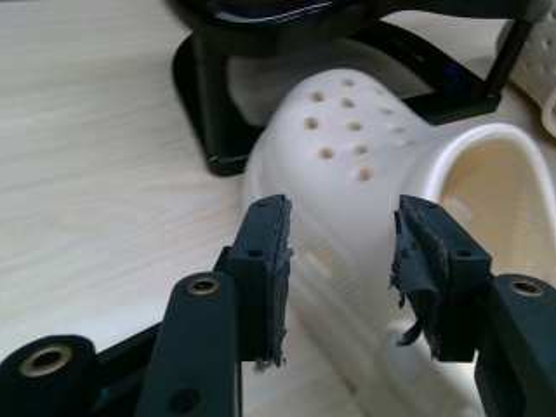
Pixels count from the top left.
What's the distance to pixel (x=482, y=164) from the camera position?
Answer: 154 mm.
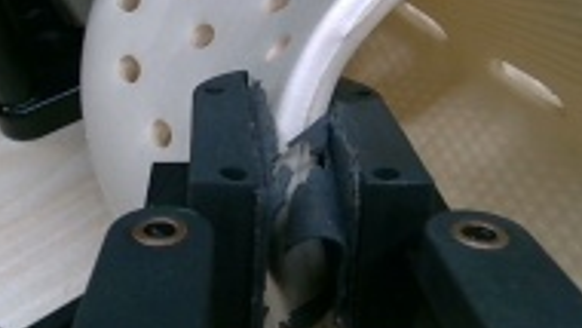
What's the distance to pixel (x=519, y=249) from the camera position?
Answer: 72 mm.
